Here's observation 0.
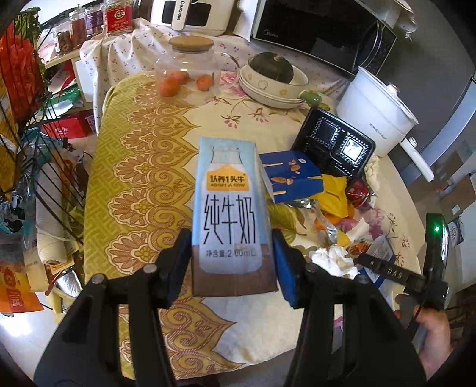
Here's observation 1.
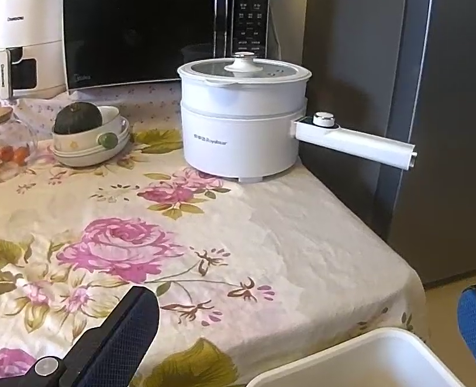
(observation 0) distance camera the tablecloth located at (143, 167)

9.3 inches

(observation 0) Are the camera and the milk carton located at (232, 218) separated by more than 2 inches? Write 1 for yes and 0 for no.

1

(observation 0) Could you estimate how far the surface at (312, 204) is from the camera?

8.6 inches

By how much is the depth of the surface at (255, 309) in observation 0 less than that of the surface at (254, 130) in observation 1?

15.1 inches

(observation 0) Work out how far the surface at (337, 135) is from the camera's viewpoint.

8.9 inches

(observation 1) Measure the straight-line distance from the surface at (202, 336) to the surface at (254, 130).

13.1 inches

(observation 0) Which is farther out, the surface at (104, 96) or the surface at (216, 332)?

the surface at (104, 96)

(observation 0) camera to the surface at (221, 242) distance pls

3.7 inches

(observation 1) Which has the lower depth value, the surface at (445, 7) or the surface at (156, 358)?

the surface at (156, 358)

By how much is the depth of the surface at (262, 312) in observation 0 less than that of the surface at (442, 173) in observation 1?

15.5 inches

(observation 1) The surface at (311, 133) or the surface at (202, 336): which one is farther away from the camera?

the surface at (311, 133)

